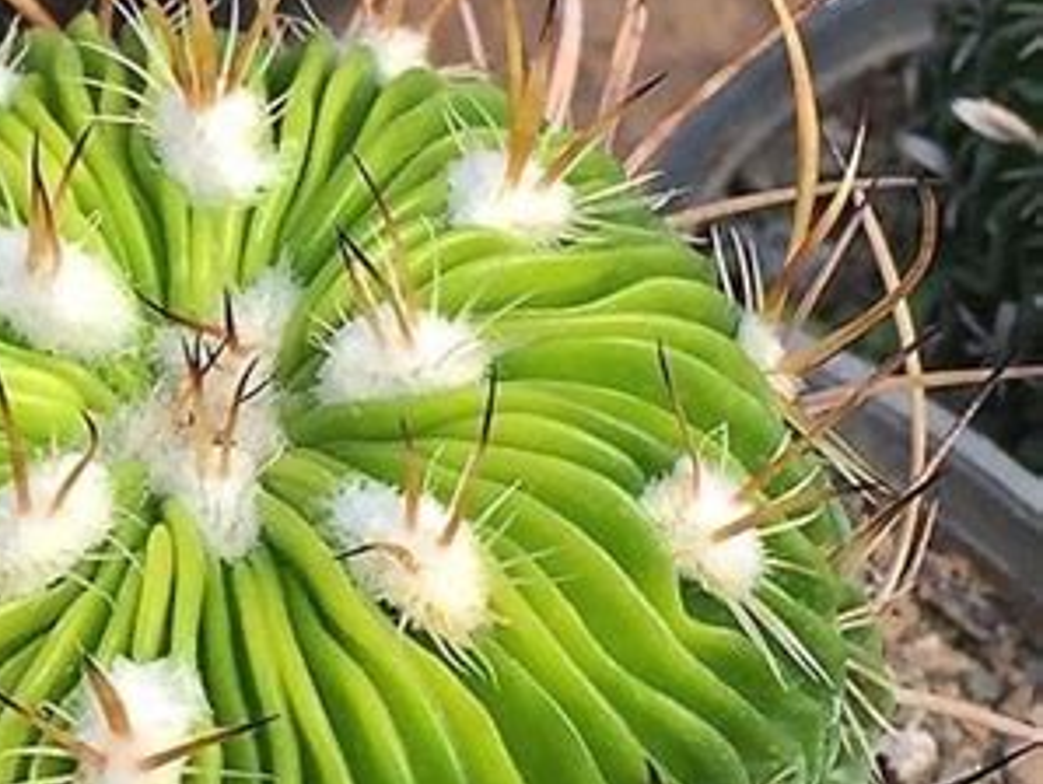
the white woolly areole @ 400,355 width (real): 0.2 inches.
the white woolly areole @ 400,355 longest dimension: 0.4 inches.
